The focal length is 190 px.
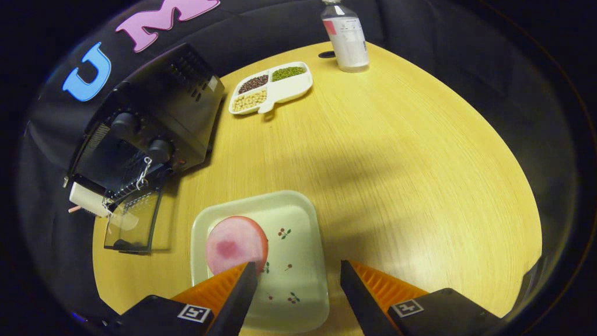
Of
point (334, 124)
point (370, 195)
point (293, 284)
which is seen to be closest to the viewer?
point (293, 284)

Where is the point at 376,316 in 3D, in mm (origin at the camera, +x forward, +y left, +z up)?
(57, -39, -79)

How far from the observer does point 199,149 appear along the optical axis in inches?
9.89

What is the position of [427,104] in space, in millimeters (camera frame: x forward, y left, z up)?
(220, -188, 114)

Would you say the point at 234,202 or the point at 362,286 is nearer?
the point at 362,286

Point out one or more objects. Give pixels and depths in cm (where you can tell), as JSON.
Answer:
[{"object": "pale square plate", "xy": [300, 228], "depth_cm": 17.6}, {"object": "clear bottle", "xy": [346, 34]}, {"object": "round wooden table", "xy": [412, 164], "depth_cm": 17.9}, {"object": "black toaster oven", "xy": [149, 129], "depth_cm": 17.9}]

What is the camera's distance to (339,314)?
0.376ft

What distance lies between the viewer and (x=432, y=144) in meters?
0.184

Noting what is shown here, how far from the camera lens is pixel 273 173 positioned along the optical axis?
227 mm

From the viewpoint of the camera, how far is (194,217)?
22.8 centimetres

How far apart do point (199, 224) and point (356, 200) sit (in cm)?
18.8

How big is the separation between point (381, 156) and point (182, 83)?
30.5cm

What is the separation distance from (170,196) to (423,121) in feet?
1.347

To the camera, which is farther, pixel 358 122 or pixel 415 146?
pixel 358 122

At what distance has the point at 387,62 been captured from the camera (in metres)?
0.318

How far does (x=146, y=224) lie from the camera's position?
25.4 centimetres

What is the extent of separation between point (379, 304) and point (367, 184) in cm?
13.4

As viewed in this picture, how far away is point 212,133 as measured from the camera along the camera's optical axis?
0.331 meters
